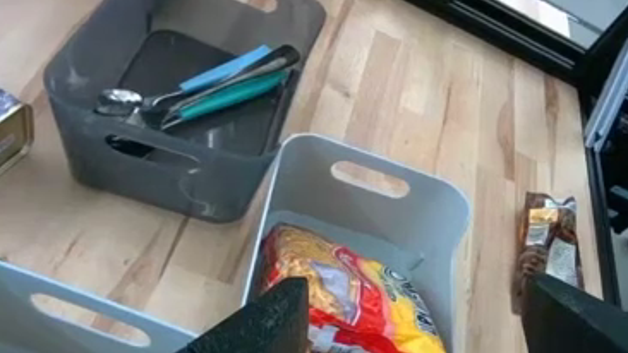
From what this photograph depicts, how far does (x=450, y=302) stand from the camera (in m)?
0.344

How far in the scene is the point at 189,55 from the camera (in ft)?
1.591

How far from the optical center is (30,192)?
367 millimetres

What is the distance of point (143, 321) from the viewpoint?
0.259 meters

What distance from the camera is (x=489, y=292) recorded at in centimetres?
44.2

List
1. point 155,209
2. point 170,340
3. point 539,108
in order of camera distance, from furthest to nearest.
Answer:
point 539,108 > point 155,209 > point 170,340

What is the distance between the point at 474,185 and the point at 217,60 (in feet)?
0.846

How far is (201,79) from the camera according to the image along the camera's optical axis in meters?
0.448

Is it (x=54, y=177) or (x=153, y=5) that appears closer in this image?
(x=54, y=177)

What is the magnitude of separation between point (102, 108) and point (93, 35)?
0.049m

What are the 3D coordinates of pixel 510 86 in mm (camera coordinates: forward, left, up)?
(640, -232, 106)

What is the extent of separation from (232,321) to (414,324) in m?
0.224

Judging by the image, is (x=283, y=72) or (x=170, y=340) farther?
(x=283, y=72)

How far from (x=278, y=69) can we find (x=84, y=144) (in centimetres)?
17.9

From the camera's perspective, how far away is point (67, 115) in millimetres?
322

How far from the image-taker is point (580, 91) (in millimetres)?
689

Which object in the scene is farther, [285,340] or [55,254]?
[55,254]

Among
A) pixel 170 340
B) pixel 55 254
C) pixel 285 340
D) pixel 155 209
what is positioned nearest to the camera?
pixel 285 340

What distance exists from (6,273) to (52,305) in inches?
1.95

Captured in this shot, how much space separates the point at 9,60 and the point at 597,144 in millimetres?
588

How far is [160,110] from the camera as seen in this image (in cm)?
42.1

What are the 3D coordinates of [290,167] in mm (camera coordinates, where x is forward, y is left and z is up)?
(384, 15, 6)

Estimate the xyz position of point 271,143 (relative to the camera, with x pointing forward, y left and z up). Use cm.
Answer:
(44.9, 3.2, 2.6)
